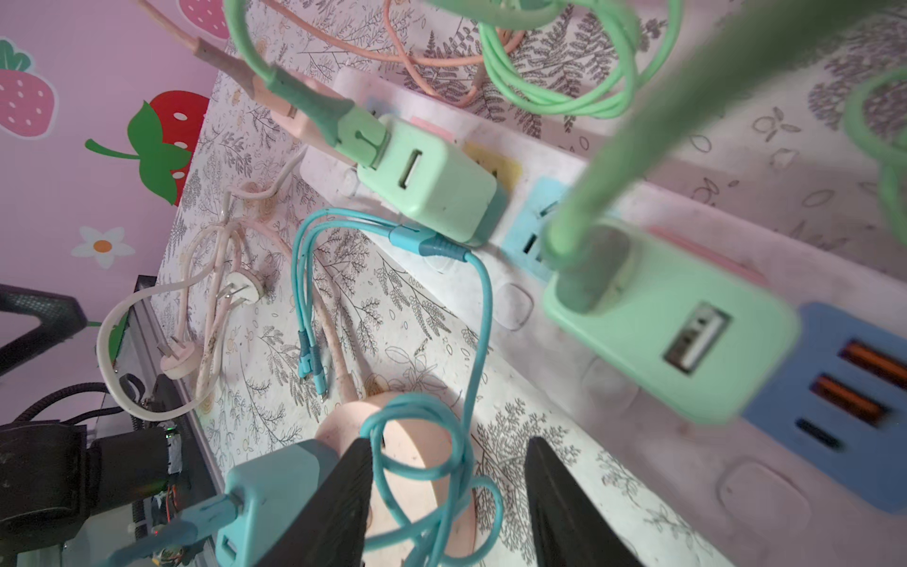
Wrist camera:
**Taking horizontal pixel position as a number rising toward the right, does the white power strip at (773, 512) score lower than the teal cube plug at (426, 178)?**
No

**For an observer opposite the camera and looking at it, does the green charger at (691, 329) appear to the left of the teal cube plug at (426, 178)?**
Yes

**Would the green charger at (691, 329) need a longer hook than the teal cube plug at (426, 178) to pull it in to the camera?**
No

**If you stood behind the camera looking the way it points, which hand would be on the side of the green charger at (691, 329): left or right?**
Right

